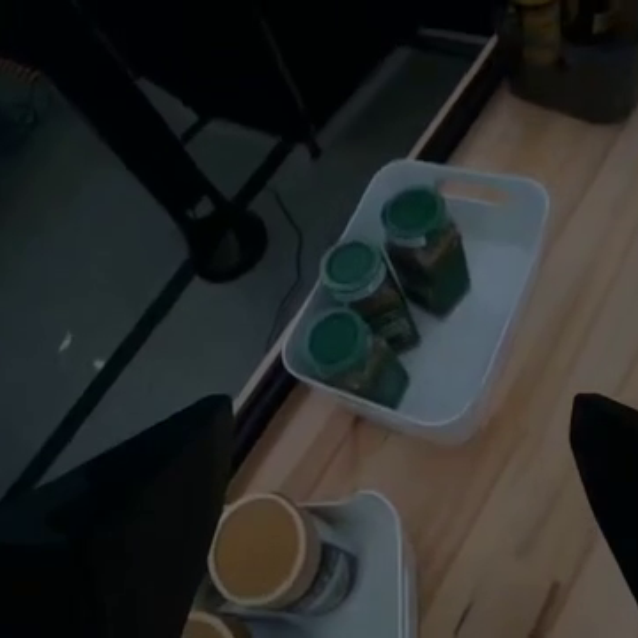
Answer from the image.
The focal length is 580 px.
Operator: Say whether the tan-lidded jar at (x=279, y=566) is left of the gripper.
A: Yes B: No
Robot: A: Yes
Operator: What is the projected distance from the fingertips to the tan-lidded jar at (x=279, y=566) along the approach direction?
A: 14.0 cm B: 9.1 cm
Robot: A: 14.0 cm
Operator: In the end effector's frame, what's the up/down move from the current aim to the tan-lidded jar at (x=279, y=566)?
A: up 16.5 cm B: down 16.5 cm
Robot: B: down 16.5 cm
